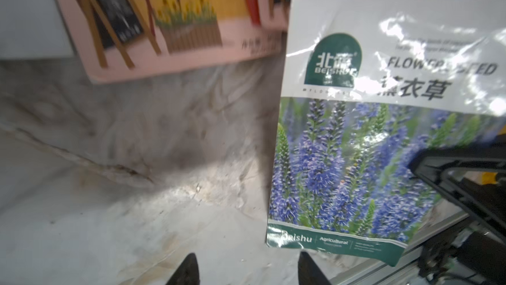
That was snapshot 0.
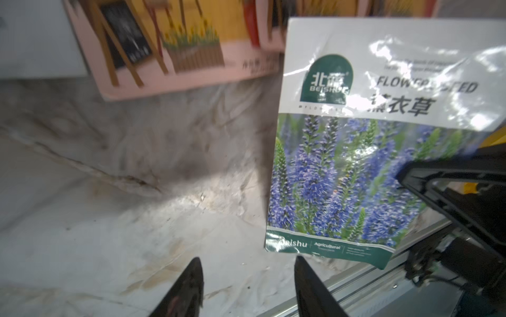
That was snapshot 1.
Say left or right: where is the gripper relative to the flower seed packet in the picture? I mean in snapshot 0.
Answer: Left.
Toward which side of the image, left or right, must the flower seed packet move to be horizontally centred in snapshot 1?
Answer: Left.
